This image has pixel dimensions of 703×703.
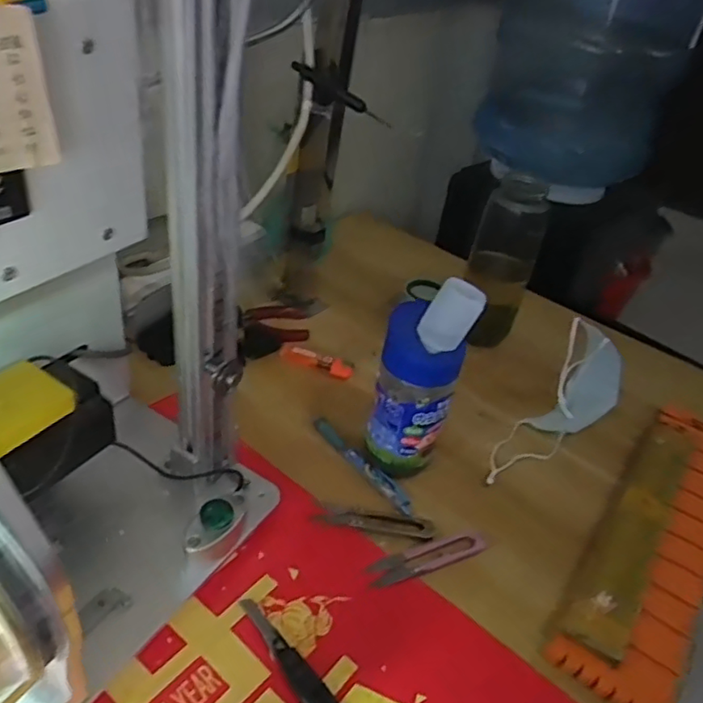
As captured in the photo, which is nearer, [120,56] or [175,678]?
[120,56]

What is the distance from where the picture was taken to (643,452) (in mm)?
603

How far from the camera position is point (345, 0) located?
546 millimetres

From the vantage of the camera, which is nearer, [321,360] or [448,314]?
[448,314]

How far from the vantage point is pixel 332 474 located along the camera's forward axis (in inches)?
21.33

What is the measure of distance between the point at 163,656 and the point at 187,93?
0.342 metres

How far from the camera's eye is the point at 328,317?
75.5 centimetres

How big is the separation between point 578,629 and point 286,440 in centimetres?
27.7

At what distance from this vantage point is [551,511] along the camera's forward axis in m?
0.529

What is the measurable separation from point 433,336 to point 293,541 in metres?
0.192

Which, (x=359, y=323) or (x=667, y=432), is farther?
(x=359, y=323)

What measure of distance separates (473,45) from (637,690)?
90.1 centimetres

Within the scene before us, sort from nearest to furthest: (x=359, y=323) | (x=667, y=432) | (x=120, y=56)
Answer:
1. (x=120, y=56)
2. (x=667, y=432)
3. (x=359, y=323)

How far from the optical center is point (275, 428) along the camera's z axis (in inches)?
22.36

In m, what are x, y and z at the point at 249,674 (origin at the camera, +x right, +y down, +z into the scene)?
(-0.066, 0.208, 0.398)

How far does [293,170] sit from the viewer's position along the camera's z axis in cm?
64.7

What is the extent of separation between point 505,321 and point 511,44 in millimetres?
424

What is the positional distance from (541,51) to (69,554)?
0.827m

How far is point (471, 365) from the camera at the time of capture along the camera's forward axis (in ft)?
2.189

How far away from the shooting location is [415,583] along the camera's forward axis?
46.4cm

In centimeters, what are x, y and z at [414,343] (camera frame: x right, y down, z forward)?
(4.9, -0.6, 47.5)

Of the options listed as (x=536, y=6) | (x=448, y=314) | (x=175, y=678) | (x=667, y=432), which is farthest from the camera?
(x=536, y=6)

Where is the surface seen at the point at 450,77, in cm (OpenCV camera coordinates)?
(17.0, -47.1, 106.0)
